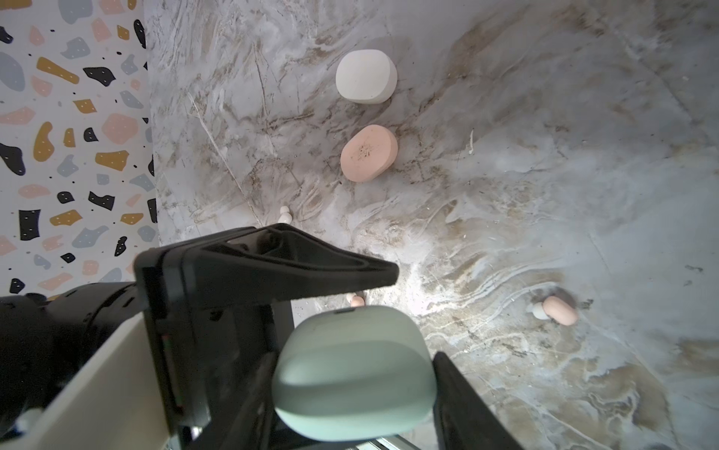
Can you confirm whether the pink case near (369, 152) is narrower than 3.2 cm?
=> no
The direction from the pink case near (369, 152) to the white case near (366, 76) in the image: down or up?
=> up
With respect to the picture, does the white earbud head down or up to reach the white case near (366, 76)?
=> up
